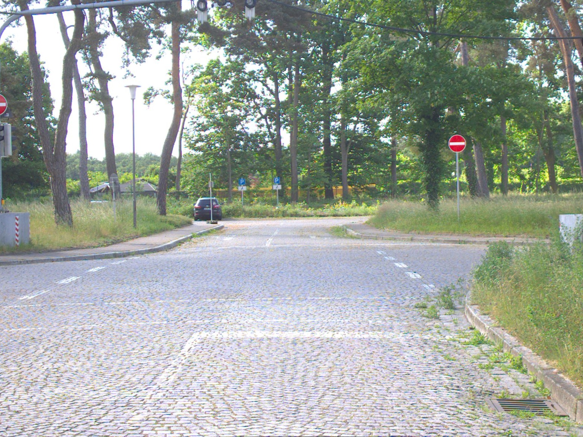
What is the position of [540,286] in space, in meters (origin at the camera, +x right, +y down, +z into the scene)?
(2.70, 0.73, 13.50)

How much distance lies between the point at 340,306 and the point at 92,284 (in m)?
6.18

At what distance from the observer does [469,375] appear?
1068cm

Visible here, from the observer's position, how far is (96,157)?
5274 centimetres

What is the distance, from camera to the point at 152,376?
10.3m

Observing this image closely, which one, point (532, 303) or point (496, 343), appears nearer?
point (496, 343)

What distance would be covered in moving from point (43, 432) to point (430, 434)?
2.46 metres

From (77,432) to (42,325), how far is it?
7.34 metres

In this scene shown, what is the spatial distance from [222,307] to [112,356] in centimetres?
486

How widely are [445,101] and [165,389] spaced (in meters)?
34.6

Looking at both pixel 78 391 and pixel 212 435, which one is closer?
pixel 212 435

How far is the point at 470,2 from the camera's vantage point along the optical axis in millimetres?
46508

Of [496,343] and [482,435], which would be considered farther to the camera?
[496,343]

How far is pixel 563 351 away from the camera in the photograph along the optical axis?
35.1 ft

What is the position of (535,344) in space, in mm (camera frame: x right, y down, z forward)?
(2294, 1181, 11745)

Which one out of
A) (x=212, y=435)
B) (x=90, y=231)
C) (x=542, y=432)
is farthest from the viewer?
(x=90, y=231)

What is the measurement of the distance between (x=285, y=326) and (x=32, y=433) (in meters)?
6.57

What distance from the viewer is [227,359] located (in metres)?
11.4

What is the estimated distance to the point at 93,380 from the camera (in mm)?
10249

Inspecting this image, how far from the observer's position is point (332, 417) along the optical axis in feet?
27.8

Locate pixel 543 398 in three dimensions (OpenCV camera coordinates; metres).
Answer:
(1.95, 1.38, 9.66)

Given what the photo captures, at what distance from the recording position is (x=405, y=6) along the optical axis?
148 ft

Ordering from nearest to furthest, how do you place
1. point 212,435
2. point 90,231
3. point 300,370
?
point 212,435 → point 300,370 → point 90,231
